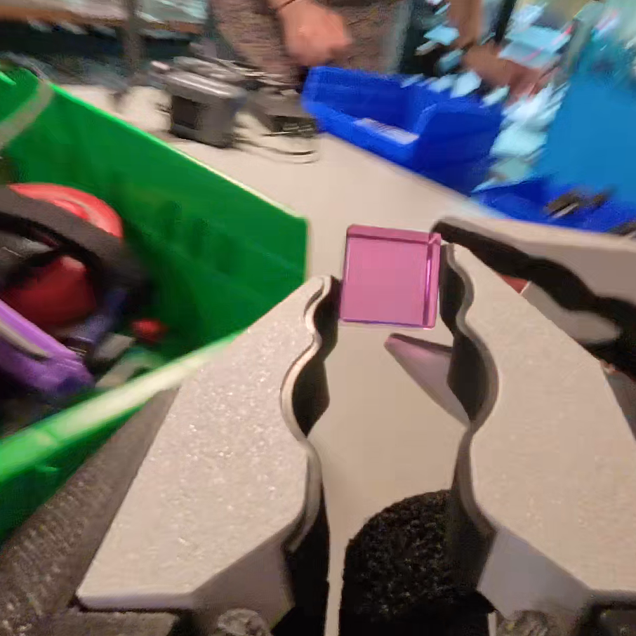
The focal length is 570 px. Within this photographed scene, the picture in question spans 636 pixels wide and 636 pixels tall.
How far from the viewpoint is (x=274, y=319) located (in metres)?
0.112

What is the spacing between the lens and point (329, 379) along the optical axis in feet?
1.129

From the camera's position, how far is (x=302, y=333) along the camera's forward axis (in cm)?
10.8

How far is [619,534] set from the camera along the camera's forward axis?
64 mm

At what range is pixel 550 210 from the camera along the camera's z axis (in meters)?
0.693

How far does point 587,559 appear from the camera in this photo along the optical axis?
62mm

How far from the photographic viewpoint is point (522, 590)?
0.209ft

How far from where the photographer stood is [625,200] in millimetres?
780
